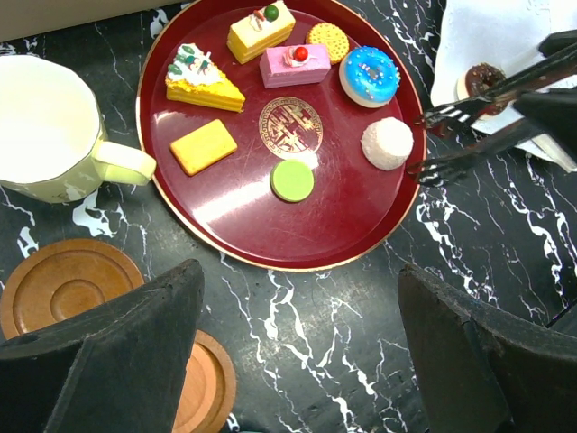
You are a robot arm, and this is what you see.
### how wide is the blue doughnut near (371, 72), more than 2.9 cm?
Yes

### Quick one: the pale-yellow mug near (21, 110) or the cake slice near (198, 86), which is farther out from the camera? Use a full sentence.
Ranking the cake slice near (198, 86) and the pale-yellow mug near (21, 110) by depth, the farther comes out as the cake slice.

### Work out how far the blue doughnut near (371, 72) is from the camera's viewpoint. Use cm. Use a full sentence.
The blue doughnut near (371, 72) appears at a camera distance of 42 cm.

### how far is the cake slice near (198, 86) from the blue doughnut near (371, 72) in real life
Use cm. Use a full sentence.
The distance from the blue doughnut near (371, 72) to the cake slice near (198, 86) is 19 cm.

